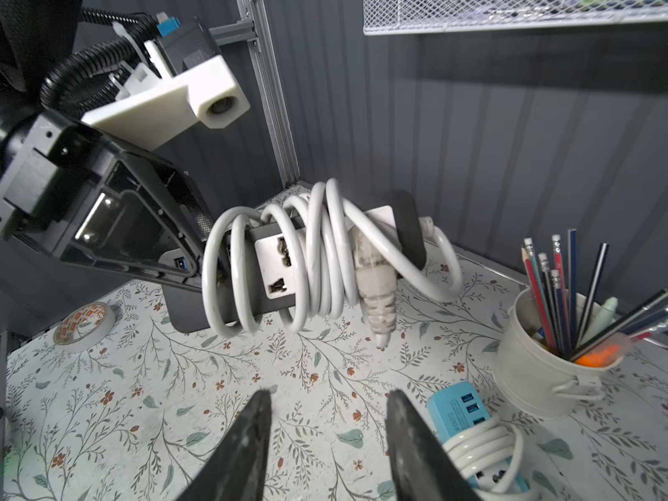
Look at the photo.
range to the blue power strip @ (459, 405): 0.297 metres.
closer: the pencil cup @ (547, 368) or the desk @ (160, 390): The pencil cup.
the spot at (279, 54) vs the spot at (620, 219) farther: The spot at (279, 54).
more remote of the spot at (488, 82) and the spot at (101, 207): The spot at (488, 82).
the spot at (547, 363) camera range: 0.278 metres.
